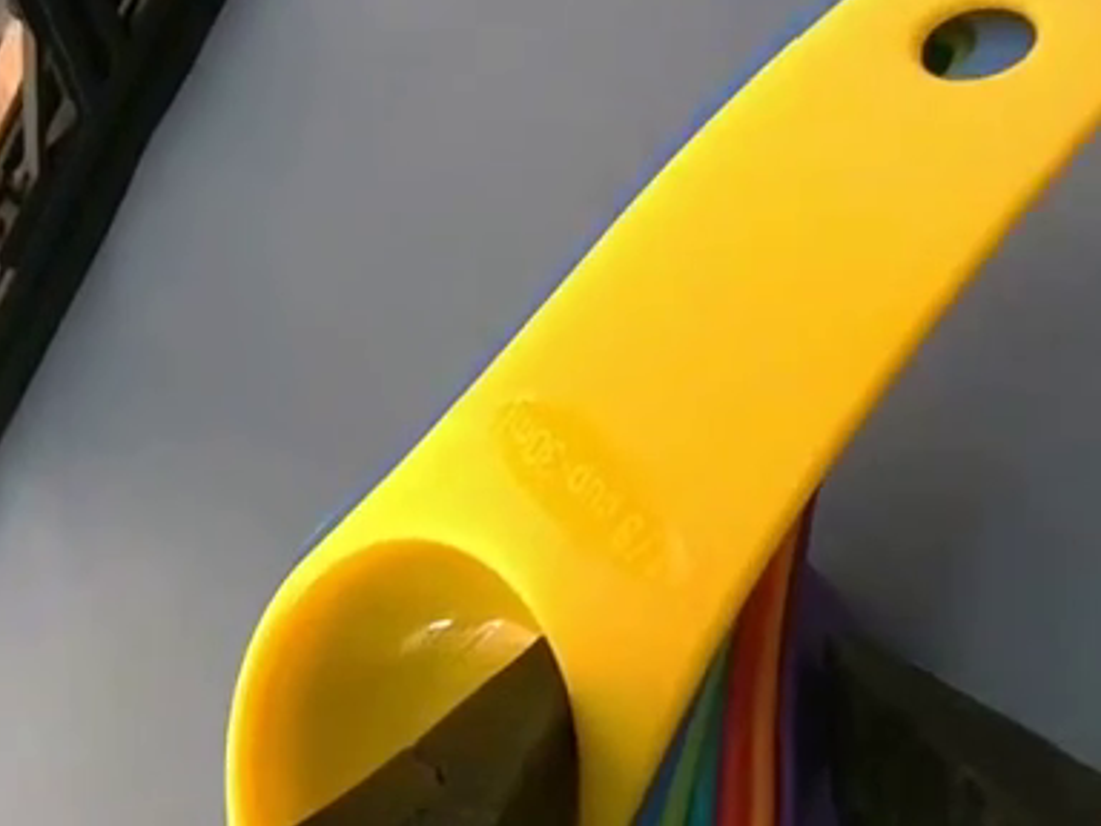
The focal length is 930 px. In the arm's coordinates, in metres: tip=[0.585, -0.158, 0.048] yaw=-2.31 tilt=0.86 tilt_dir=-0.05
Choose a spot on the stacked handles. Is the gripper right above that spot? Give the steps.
Stacked handles: pixel (726, 735)
Where the gripper would land: (707, 669)
Error right in the image ≈ 0.006 m
Error up in the image ≈ -0.008 m
Image right, in the arm's axes = (cos(yaw), sin(yaw)) = (cos(-2.31), sin(-2.31)) = (-0.674, -0.739)
Image up, in the arm's axes = (-sin(yaw), cos(yaw)) = (0.739, -0.674)
Move = error right × image right + error up × image up = 0.006 × (-0.674, -0.739) + (-0.008) × (0.739, -0.674) = (-0.010, 0.001) m
New position = tip + move = (0.585, -0.158) + (-0.010, 0.001) = (0.575, -0.157) m
Distance to move = √((-0.010)² + 0.001²) = 0.010 m
Lined up (within 0.02 m)? 0.010 < 0.02, so yes
